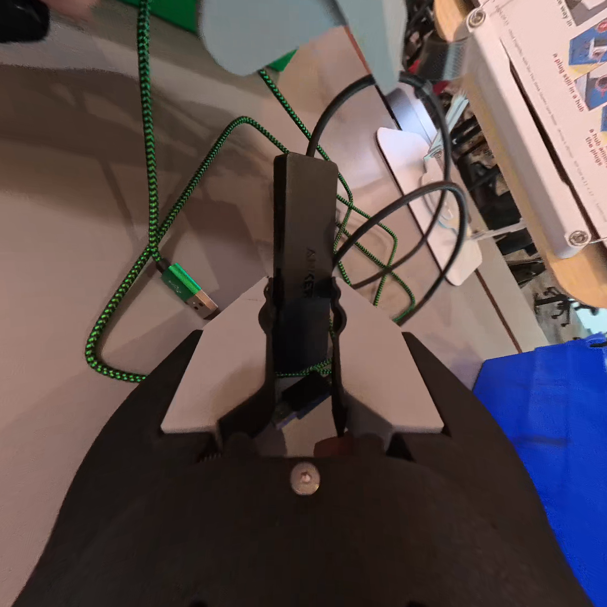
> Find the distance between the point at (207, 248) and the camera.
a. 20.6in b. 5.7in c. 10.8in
b.
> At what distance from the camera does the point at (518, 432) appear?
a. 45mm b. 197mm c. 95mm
b.
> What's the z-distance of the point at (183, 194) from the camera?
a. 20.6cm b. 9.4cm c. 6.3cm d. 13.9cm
d.
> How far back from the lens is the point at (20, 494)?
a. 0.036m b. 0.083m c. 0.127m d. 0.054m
b.
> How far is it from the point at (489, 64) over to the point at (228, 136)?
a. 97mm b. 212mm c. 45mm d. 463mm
b.
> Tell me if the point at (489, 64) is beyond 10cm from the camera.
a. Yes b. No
a.
